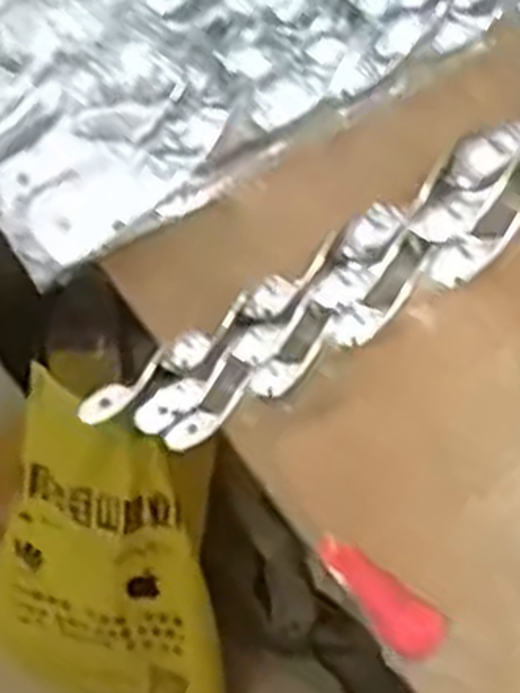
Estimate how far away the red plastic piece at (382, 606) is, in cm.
33.8
